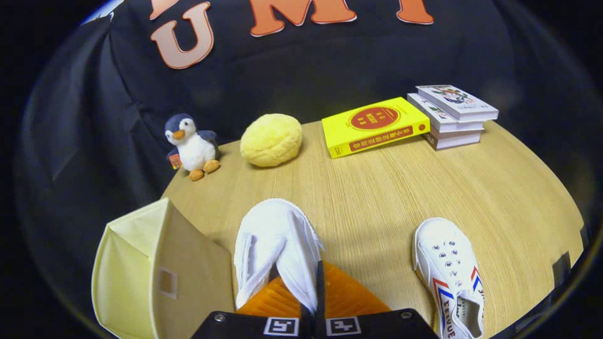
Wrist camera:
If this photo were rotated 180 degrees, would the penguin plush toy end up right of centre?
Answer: yes
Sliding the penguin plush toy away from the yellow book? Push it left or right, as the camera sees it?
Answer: left
